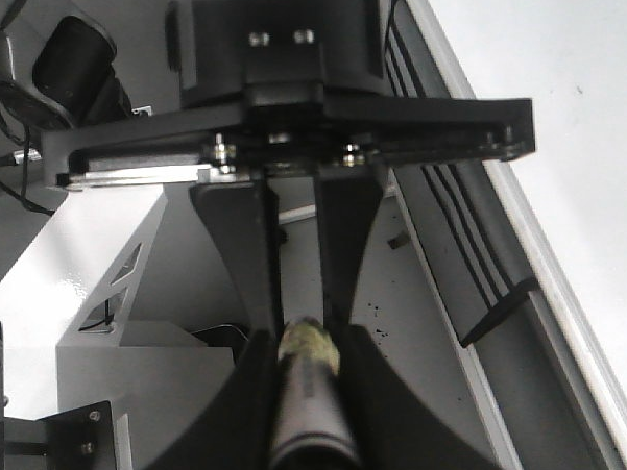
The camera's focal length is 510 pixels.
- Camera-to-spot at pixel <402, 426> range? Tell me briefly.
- Estimated at 8 cm.
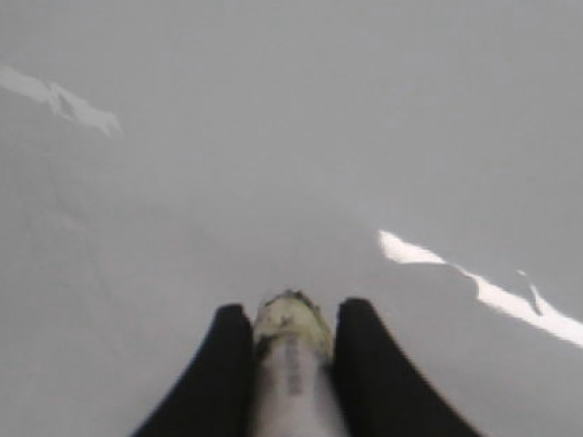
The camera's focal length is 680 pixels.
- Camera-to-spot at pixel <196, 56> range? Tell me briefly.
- Estimated at 29 cm.
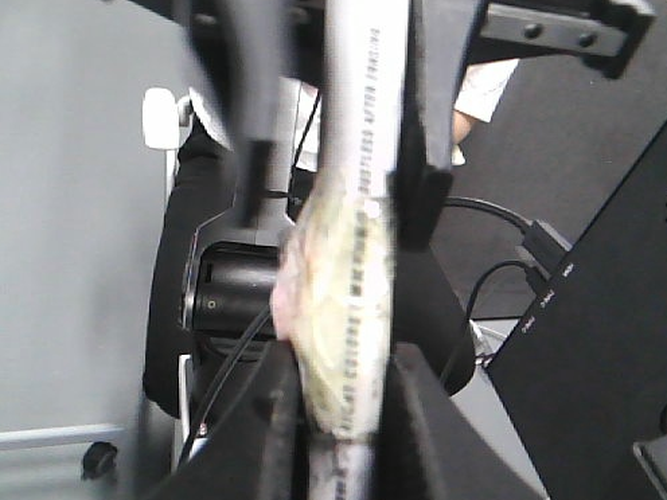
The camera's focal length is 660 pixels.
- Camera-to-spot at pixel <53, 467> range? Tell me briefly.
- Estimated at 129 cm.
